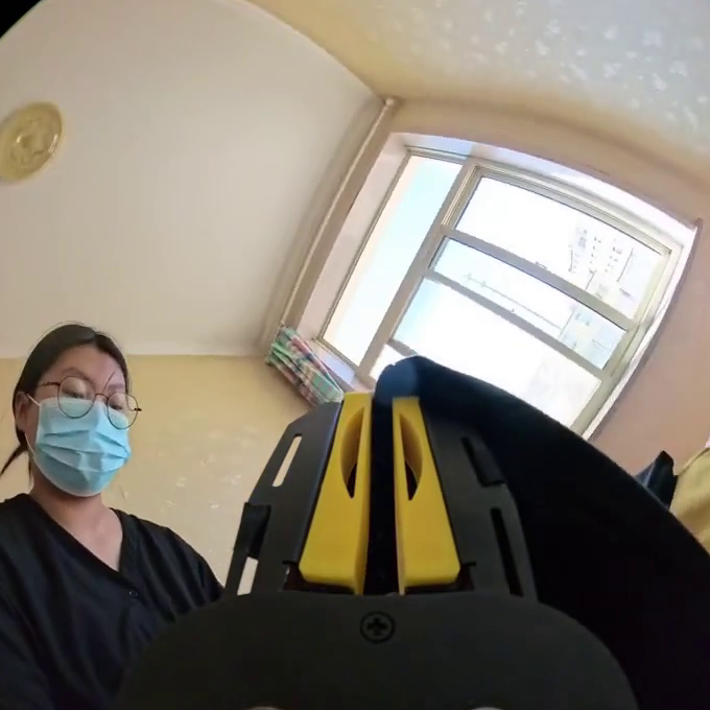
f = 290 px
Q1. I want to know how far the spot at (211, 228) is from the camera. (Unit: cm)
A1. The depth is 178.6 cm.

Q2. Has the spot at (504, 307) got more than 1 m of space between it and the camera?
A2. Yes

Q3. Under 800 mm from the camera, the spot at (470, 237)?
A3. No

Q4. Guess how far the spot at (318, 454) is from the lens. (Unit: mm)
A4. It's about 85 mm away.

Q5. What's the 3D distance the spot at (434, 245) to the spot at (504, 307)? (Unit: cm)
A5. It's about 64.5 cm.

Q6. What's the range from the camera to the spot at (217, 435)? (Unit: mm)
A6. Somewhere near 1549 mm.

